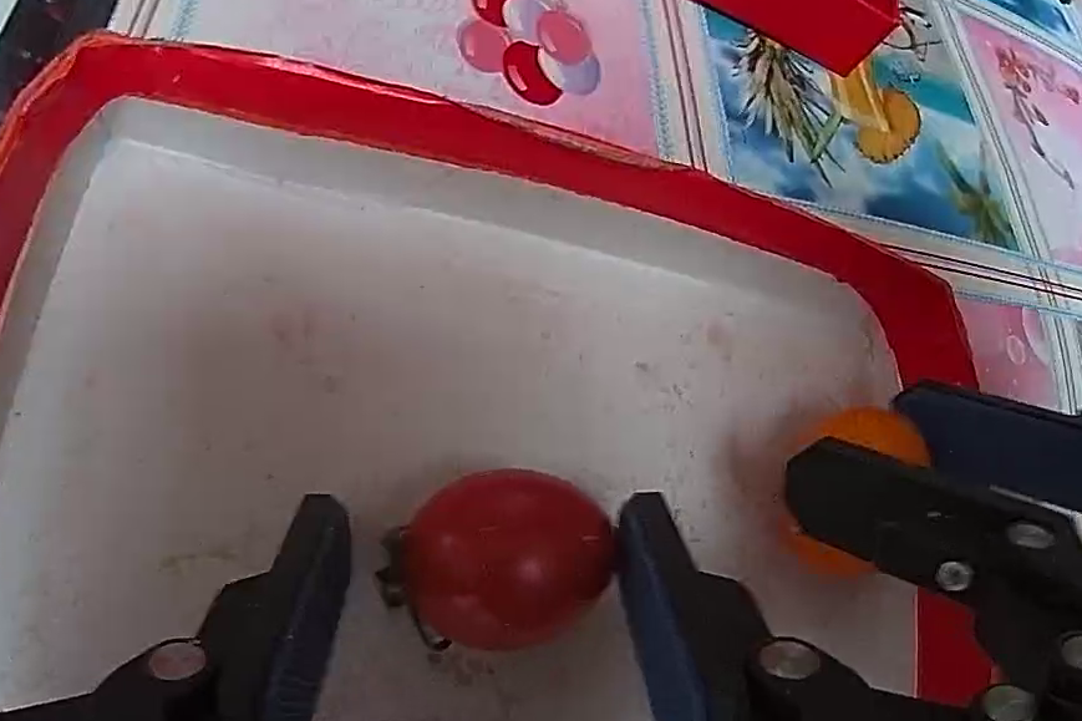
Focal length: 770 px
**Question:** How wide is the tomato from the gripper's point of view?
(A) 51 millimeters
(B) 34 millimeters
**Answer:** B

